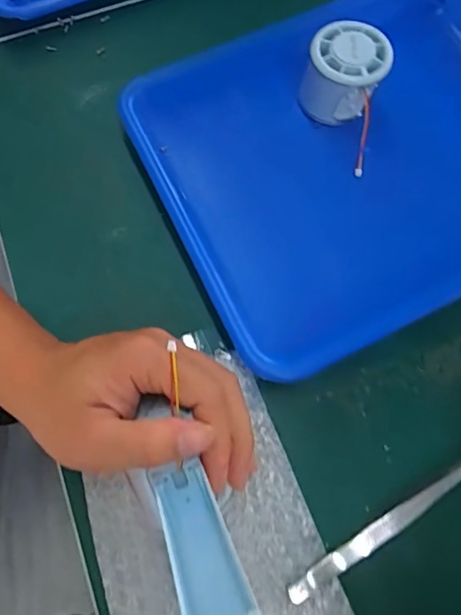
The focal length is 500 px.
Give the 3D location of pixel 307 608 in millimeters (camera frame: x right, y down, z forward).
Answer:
(39, 160, 320)

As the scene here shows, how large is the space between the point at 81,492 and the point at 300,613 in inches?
5.43

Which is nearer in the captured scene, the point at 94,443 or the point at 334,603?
the point at 94,443

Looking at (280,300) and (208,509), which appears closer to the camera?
(208,509)

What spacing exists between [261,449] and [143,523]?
0.082m

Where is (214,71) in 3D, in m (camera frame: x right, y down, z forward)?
(-0.013, -0.197, 0.382)

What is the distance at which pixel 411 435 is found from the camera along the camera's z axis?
13.78 inches

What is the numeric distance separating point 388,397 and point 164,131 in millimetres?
248

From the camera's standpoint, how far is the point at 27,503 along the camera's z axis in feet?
1.438

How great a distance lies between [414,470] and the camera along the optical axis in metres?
0.344

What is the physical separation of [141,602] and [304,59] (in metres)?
0.392

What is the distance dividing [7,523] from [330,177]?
38.8 cm

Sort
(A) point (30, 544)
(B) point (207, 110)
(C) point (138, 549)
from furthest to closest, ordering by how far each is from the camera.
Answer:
(A) point (30, 544) → (B) point (207, 110) → (C) point (138, 549)

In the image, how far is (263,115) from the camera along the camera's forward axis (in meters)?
0.397

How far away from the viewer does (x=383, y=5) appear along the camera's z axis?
1.306 ft

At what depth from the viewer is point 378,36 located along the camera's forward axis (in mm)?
345

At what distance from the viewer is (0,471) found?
0.441 meters

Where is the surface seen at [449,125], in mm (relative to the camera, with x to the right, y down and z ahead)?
(177, -152, 407)

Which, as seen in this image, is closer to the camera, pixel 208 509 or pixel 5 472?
pixel 208 509

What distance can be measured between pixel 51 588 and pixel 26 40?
473mm

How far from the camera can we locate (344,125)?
0.389 meters

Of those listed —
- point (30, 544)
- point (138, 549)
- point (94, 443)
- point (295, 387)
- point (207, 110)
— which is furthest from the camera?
point (30, 544)

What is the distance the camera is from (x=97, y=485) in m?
0.319
